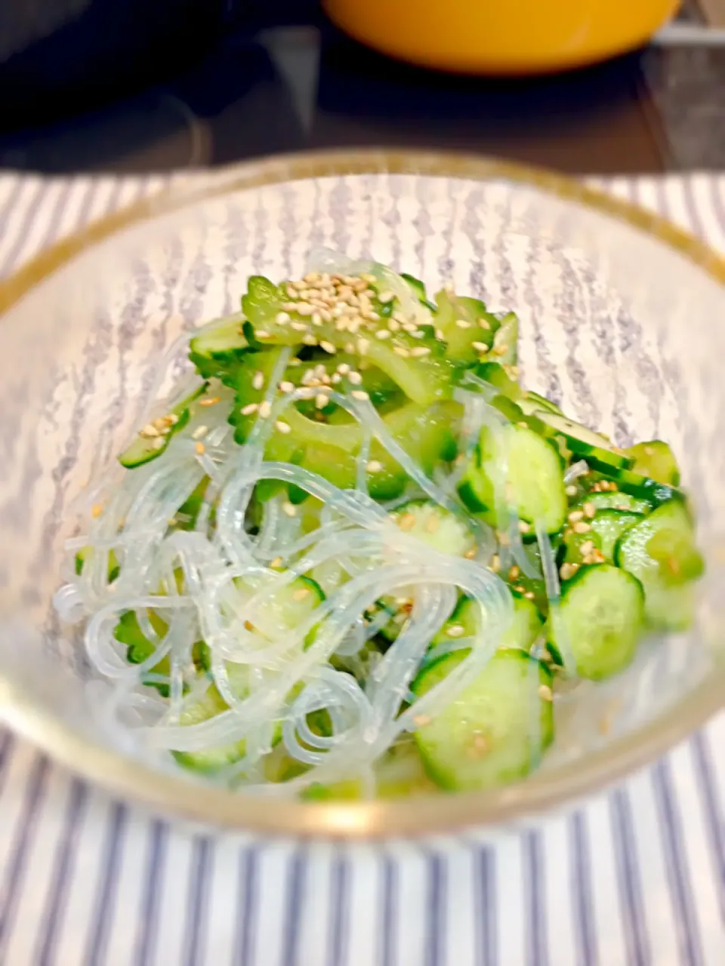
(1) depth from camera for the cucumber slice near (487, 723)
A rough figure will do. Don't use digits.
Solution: two hundred sixty-one millimetres
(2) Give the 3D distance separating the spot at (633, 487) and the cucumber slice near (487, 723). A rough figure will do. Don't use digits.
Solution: sixty-seven millimetres
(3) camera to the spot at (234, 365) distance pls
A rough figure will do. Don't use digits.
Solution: two hundred ninety-three millimetres
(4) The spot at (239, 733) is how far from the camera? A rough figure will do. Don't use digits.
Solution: two hundred sixty-nine millimetres
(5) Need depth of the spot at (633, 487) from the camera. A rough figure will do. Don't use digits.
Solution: two hundred ninety-seven millimetres
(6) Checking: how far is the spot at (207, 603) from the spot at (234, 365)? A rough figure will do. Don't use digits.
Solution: fifty-two millimetres
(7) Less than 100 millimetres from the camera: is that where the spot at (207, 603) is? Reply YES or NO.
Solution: NO
